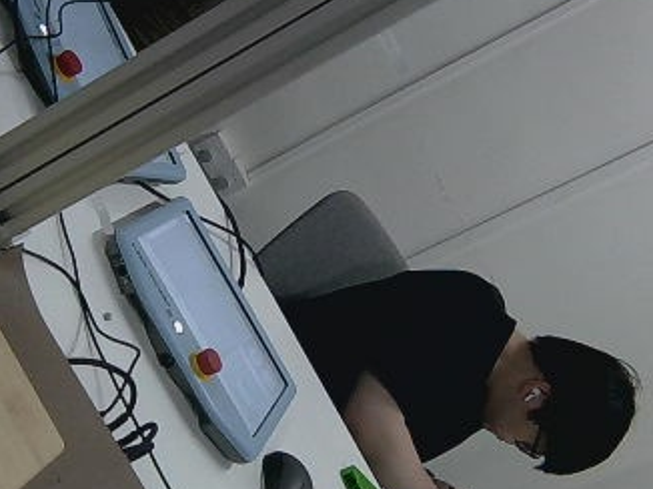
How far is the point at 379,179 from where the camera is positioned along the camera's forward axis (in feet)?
8.353

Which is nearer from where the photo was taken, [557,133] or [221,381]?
[221,381]

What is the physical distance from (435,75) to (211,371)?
5.312ft

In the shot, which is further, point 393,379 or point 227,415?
point 393,379

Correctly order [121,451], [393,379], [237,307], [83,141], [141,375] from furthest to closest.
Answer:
[393,379] → [237,307] → [141,375] → [121,451] → [83,141]

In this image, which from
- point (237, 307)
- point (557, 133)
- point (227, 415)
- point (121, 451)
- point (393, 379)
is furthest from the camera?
point (557, 133)

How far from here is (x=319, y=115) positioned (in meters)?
2.529

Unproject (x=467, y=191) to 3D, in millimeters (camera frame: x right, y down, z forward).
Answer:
(382, -144, 2511)

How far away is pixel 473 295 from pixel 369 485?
43.9 cm

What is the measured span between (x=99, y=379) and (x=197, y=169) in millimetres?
527

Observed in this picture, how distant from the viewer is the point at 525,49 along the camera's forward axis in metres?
2.390

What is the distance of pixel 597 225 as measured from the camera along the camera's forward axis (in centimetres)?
246.8

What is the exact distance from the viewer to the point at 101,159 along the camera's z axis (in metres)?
0.598

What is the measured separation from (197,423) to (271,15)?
0.568 meters

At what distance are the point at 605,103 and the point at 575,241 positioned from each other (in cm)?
37.2

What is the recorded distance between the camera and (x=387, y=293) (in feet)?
5.258

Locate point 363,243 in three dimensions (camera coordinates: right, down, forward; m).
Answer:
(0.067, -0.002, 1.686)

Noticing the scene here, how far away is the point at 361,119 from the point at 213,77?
6.419 feet

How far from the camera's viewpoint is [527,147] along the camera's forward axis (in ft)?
8.039

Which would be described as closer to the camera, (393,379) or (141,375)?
(141,375)

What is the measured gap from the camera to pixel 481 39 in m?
2.404

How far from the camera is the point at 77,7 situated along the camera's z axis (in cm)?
113.2

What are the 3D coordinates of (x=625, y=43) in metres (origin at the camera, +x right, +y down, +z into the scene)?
(0.753, -0.507, 2.343)
